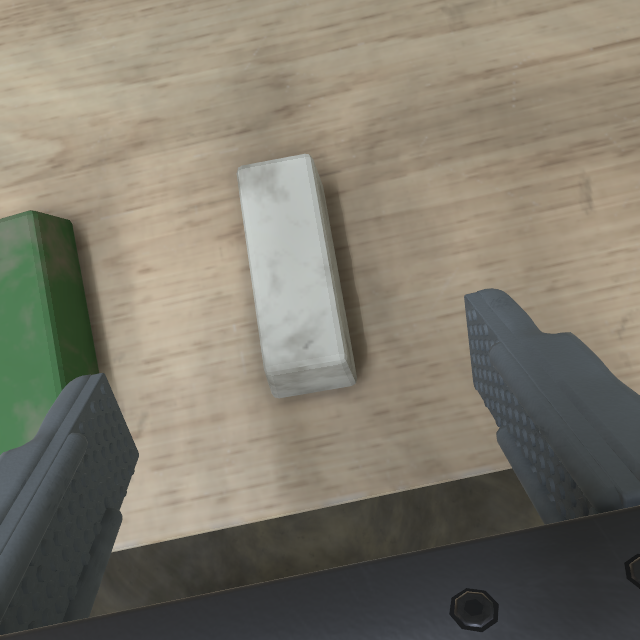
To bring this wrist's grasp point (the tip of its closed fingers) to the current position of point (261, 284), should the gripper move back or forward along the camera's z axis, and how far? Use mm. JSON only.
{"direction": "forward", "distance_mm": 83}

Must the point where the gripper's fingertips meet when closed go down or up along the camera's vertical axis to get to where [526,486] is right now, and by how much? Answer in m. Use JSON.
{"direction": "down", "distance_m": 0.018}

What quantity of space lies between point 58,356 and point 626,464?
8.63 inches

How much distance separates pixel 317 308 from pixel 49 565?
0.144m

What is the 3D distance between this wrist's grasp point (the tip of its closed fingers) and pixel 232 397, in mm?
115

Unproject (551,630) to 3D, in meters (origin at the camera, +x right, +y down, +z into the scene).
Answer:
(0.022, 0.029, 0.053)

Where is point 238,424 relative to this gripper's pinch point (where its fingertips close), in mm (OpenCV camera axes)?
(-30, 32, 105)

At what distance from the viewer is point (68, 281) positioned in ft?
0.862

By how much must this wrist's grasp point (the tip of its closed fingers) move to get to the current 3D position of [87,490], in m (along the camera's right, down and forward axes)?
(-0.045, 0.022, -0.027)

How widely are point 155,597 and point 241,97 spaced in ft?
3.518

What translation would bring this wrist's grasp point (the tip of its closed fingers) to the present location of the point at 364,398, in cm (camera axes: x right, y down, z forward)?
(2.7, 2.0, 10.3)

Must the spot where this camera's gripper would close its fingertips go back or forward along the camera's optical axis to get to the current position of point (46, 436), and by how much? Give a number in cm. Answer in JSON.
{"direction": "back", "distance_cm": 3.0}

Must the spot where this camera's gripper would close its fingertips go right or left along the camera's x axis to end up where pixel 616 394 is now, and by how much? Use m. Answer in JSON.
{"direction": "right", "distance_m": 0.057}

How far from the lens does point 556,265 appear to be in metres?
0.262

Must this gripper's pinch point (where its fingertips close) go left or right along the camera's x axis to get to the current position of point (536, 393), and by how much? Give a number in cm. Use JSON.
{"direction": "right", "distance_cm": 4.6}

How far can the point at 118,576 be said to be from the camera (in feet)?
3.643

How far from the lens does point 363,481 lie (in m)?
0.248

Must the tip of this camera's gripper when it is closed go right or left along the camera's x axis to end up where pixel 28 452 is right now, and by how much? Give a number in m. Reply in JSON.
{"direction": "left", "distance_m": 0.054}

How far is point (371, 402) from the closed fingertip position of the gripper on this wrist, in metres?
0.109

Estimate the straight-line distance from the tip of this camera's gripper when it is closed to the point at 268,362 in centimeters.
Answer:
7.7
